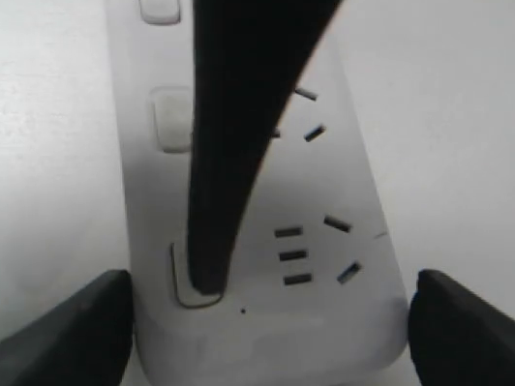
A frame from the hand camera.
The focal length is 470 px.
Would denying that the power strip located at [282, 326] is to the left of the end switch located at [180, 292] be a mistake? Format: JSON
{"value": "no"}
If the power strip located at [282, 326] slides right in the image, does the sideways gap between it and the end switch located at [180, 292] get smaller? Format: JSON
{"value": "no"}
